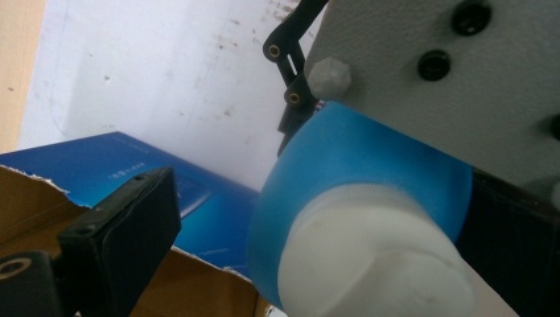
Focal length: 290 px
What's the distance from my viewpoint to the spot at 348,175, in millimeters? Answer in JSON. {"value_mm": 74}
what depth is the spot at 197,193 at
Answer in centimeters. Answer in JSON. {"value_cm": 30.0}
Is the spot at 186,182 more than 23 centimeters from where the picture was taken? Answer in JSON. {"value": true}
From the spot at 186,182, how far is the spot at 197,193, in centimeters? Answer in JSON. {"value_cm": 2.2}
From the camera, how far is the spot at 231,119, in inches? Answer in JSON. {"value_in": 13.8}
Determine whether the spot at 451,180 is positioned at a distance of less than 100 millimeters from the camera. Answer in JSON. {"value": true}
